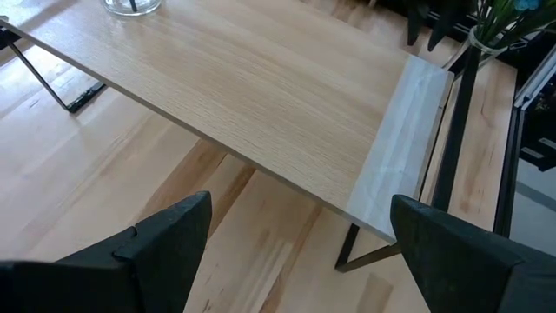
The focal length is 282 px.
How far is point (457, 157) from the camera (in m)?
0.197
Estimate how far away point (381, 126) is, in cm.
24.3
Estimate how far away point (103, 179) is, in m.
0.333
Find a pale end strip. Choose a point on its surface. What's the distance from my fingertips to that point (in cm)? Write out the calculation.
Where the fingertips would meet: at (305, 208), depth ≈ 11.0 cm
Pale end strip: at (400, 149), depth ≈ 23.4 cm
Ahead = object depth - fingertip depth = 23.4 - 11.0 = 12.4 cm
Right of the fingertips ≈ 9.0 cm
Down from the fingertips ≈ -2.7 cm
Total distance = √(ahead² + right² + down²) = √(12.4² + 9.0² + (-2.7)²) = 15.6 cm
